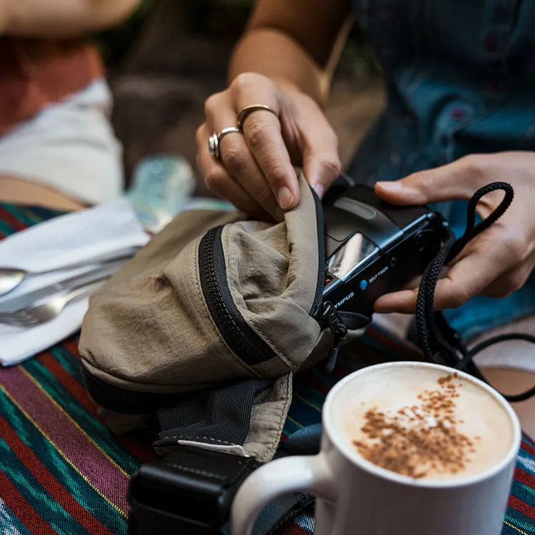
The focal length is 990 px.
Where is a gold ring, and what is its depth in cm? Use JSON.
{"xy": [251, 110], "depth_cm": 56.6}
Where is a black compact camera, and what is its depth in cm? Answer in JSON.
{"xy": [375, 247], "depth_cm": 51.3}
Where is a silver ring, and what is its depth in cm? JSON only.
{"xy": [218, 140], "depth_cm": 57.4}
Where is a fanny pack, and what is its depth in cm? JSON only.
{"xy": [214, 328], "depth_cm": 46.5}
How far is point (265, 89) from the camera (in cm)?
58.2
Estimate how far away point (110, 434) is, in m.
0.509
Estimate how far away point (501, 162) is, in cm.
56.5
